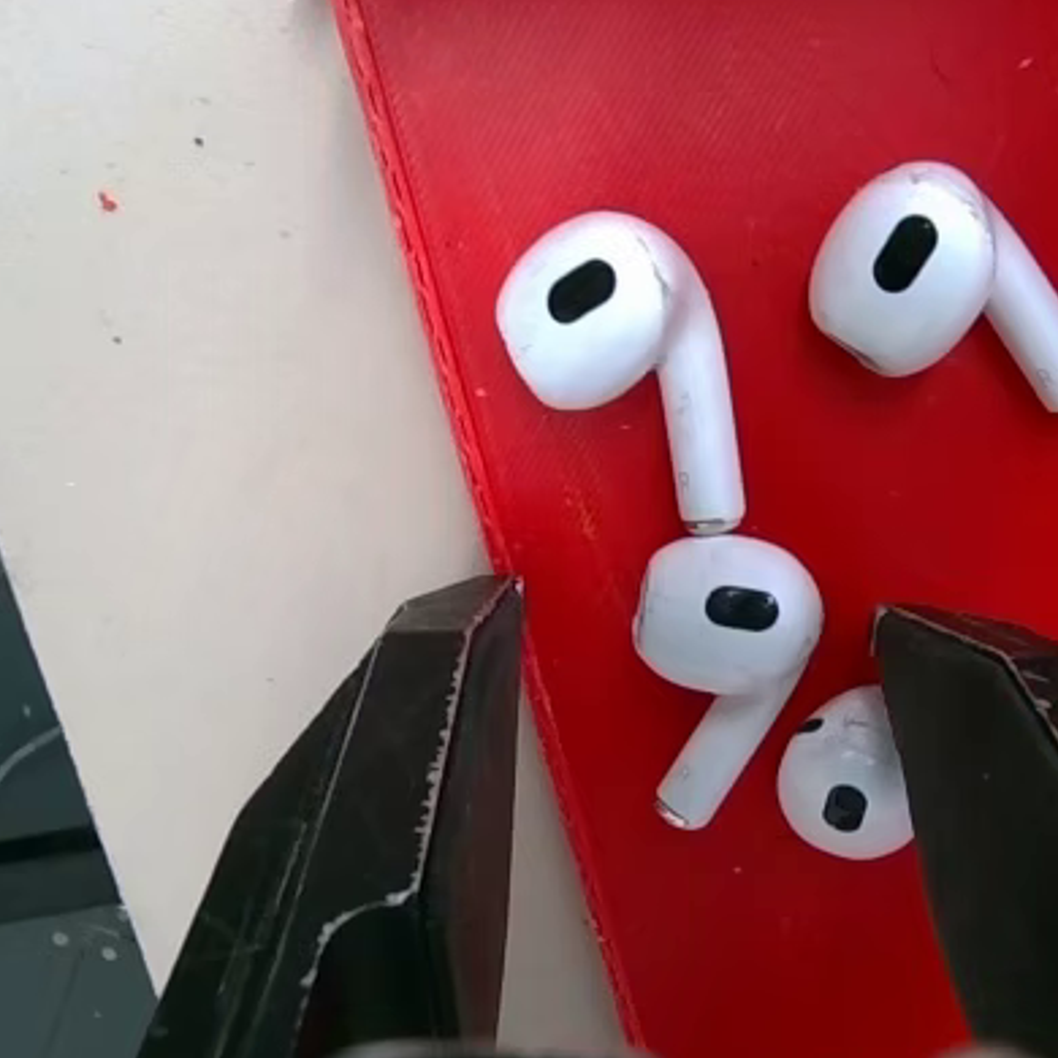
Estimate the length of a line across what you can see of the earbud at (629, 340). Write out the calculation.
Actual size: about 2.5 cm
Opposite edges: (527, 251), (733, 431)
Size in pixels = sqrt((733 - 527)^2 + (431 - 251)^2) = 274 px
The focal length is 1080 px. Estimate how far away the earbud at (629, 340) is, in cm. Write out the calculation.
Distance = focal length * actual size / size in pixels = 1080 * 2.5 / 274 = 9.9 cm
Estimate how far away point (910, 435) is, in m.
0.109
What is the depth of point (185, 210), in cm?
10.4
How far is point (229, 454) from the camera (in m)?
0.109
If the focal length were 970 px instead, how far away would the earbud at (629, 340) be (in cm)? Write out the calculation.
Distance = focal length * actual size / size in pixels = 970 * 2.5 / 274 = 8.9 cm
